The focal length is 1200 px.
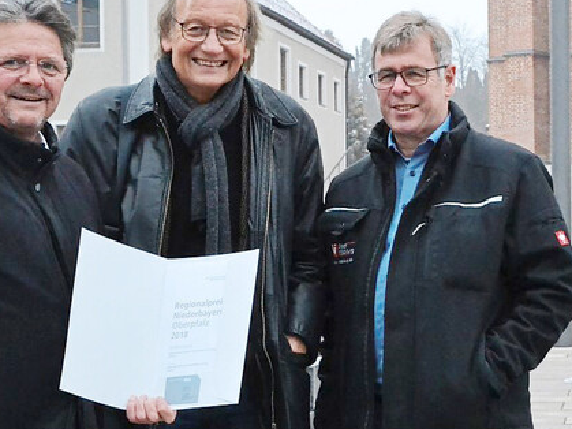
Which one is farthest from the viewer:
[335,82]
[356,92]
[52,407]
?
[356,92]

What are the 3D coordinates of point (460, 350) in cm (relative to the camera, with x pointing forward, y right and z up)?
(297, 44, -34)

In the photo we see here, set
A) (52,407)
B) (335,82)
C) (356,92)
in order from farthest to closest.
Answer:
(356,92) > (335,82) > (52,407)

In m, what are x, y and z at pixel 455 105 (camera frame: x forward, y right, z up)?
(3.27, 0.46, 0.30)

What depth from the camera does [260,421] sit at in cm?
310

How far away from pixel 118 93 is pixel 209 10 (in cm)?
36

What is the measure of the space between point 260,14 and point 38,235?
3.07ft

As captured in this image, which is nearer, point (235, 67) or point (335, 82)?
point (235, 67)

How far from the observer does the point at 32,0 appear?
107 inches

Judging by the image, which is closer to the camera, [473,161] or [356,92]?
[473,161]

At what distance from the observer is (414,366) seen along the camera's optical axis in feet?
9.79

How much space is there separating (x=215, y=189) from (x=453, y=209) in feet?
1.99

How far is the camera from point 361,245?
312 cm

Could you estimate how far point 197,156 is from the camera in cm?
310

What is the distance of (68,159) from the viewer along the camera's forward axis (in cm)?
293

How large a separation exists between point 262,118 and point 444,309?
70cm

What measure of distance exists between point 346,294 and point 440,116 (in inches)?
20.7

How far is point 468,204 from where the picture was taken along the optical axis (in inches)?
120

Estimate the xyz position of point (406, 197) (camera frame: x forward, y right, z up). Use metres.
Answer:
(3.13, 0.32, 0.04)

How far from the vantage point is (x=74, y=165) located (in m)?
2.93

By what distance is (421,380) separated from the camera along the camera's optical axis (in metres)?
2.98

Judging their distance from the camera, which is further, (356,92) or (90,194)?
(356,92)

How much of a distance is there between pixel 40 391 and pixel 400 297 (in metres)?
0.92
